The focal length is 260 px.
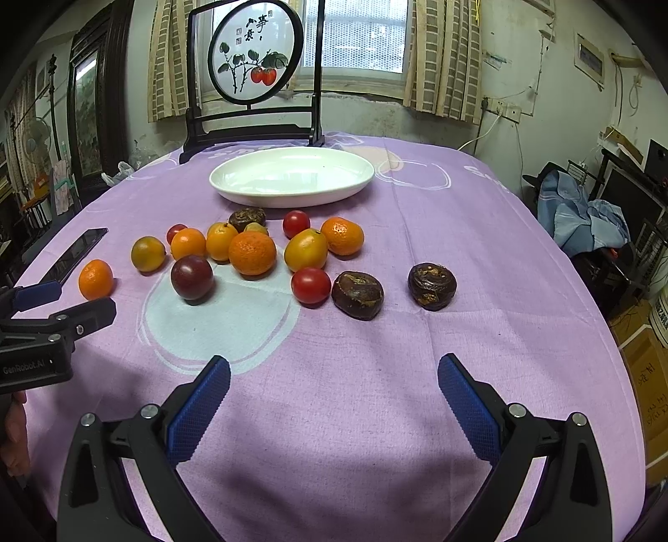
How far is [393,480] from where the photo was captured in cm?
10.9

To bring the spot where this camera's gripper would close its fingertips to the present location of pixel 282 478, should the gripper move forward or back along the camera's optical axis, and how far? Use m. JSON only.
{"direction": "back", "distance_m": 0.020}

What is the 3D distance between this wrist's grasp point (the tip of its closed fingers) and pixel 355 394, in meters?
0.040

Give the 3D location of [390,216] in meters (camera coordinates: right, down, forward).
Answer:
(0.070, -0.088, 0.318)

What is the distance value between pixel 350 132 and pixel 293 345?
116.0cm

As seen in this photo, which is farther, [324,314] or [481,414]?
[324,314]

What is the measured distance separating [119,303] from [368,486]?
0.861 feet

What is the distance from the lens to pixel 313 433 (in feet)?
0.428

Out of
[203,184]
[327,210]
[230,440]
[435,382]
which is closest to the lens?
[230,440]

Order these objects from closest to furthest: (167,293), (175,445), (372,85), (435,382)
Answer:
1. (175,445)
2. (435,382)
3. (167,293)
4. (372,85)

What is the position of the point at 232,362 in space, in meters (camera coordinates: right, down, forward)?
(-0.071, 0.054, 0.162)

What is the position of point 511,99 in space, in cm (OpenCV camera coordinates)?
(83.1, -87.6, 75.6)

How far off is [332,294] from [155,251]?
0.188 m

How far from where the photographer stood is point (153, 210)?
12.60 inches

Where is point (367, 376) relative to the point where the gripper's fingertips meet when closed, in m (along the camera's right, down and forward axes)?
(0.020, 0.023, 0.030)

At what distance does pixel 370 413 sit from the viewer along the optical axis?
0.140m

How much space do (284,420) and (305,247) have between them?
0.445ft

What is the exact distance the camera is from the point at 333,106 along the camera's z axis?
3.181ft

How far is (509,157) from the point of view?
953mm

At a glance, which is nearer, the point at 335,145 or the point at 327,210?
the point at 327,210

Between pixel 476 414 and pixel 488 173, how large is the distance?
632 mm

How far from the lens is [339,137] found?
0.603 metres

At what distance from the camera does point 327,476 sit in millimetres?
111

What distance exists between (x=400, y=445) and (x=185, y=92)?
1467mm

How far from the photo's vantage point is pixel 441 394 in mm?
148

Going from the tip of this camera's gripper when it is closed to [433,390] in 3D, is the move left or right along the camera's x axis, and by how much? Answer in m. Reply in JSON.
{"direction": "right", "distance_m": 0.063}

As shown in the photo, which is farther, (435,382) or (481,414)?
(435,382)
